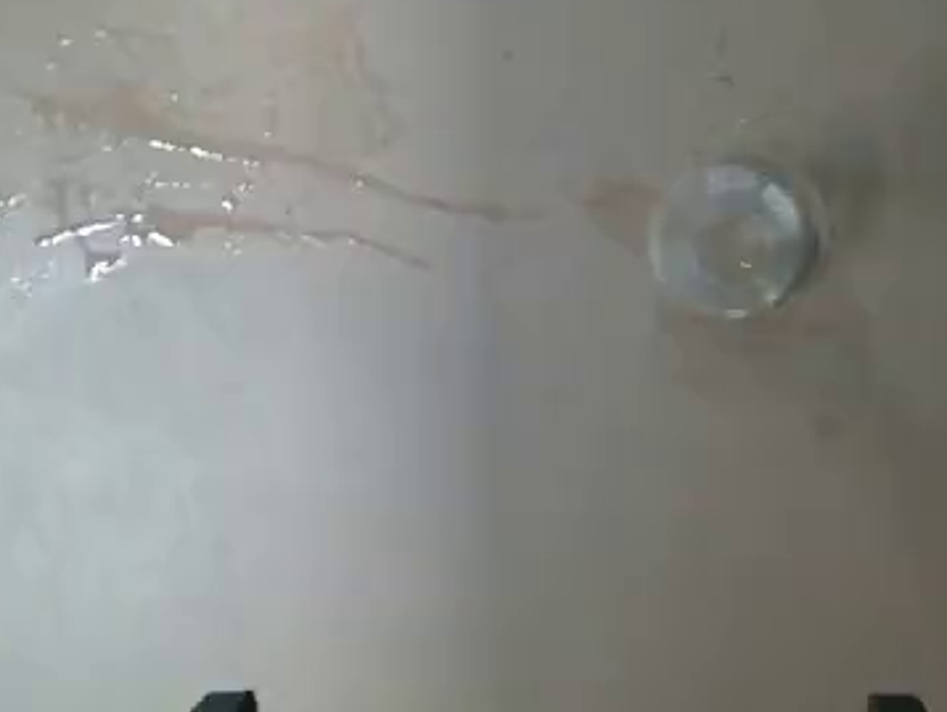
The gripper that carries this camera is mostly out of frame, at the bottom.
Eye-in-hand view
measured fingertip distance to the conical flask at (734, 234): 0.441 metres
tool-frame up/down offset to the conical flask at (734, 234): up 0.068 metres
